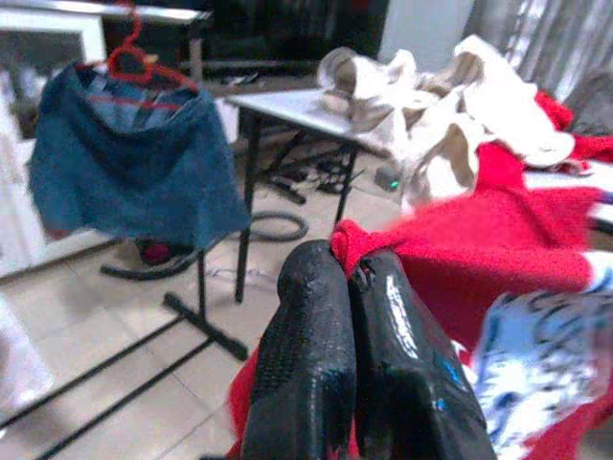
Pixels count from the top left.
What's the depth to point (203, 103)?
0.725m
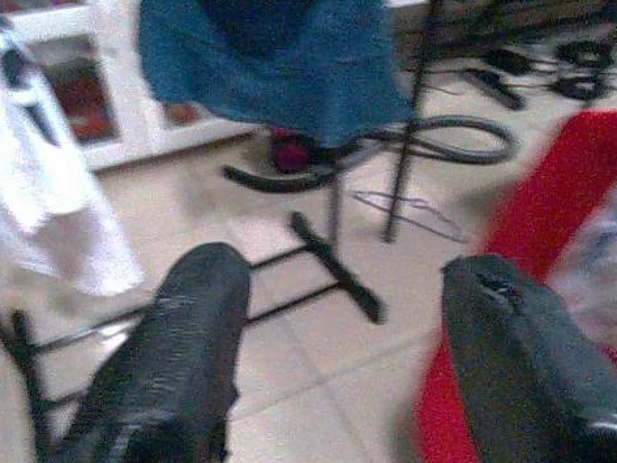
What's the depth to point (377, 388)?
0.909m
